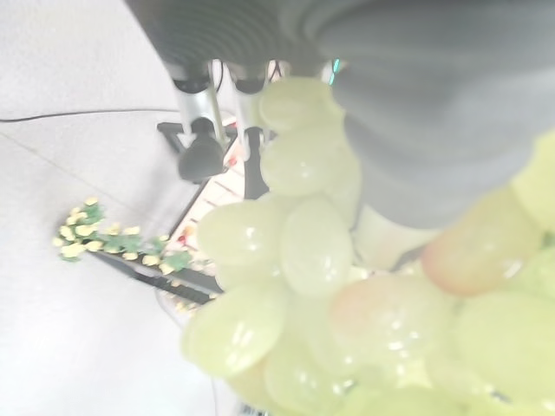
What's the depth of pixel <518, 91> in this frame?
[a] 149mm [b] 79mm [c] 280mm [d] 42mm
[d] 42mm
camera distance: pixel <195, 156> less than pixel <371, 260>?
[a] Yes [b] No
[b] No
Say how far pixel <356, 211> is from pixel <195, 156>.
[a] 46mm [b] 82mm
[b] 82mm
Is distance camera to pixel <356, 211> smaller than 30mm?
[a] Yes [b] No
[b] No
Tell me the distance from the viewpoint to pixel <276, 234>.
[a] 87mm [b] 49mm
[a] 87mm
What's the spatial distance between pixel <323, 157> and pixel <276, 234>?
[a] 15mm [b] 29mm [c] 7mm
[b] 29mm
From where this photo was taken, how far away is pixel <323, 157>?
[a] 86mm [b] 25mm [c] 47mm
[a] 86mm
